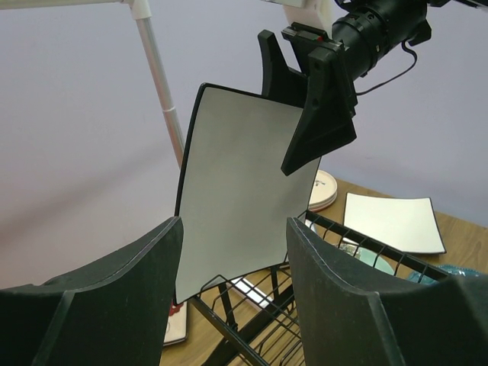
Query: How far forward until the jaws are level with the plate located at 236,199?
Result: 11.9 cm forward.
